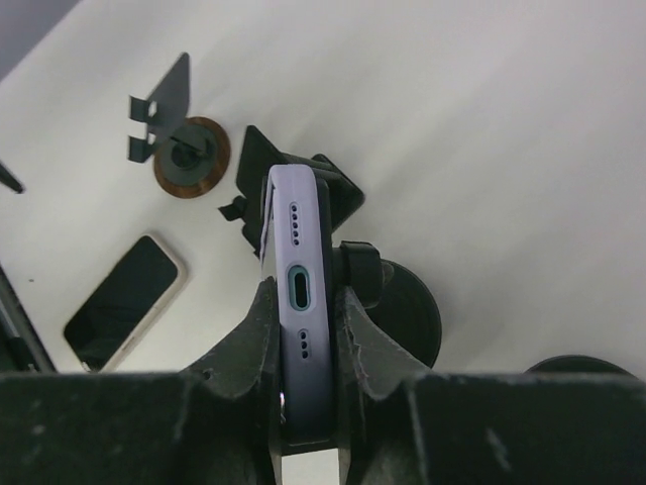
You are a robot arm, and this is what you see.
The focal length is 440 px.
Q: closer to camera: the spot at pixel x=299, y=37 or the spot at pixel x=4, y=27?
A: the spot at pixel x=299, y=37
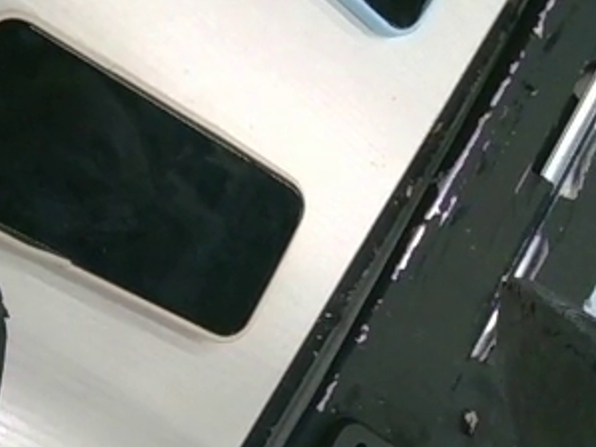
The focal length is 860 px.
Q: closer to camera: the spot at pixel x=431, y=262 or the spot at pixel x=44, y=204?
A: the spot at pixel x=44, y=204
